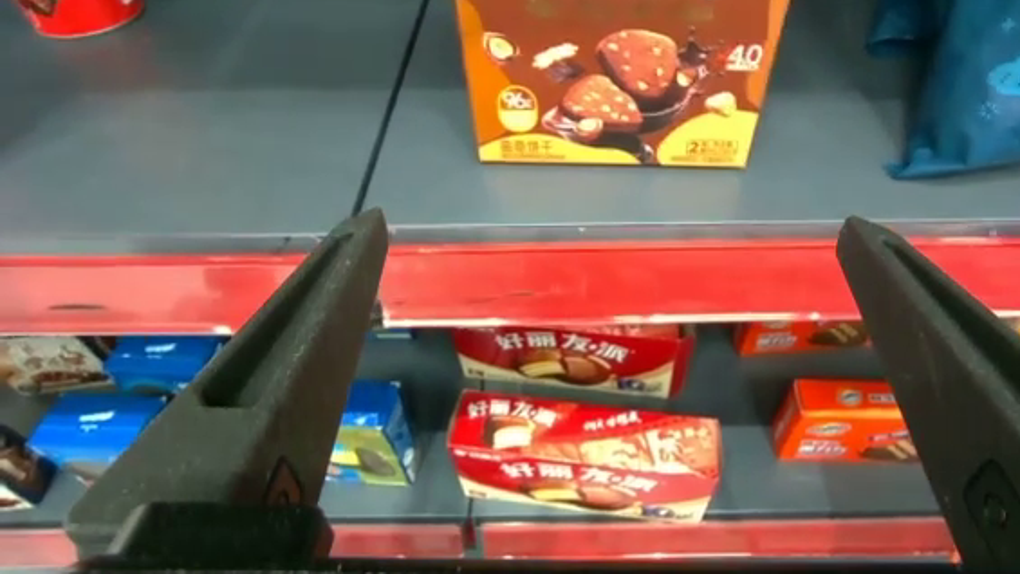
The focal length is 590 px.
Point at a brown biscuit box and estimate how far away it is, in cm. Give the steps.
Pixel: (620, 15)
Edge pixels: (463, 46), (775, 46)
Size in the image = 775 - 463 = 312 px
Physical size ~ 13.2 cm
Depth = focal length * physical size / size in the image = 590 * 13.2 / 312 = 25.0 cm
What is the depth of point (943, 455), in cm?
8.8
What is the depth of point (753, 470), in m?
0.593
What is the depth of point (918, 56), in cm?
37.3
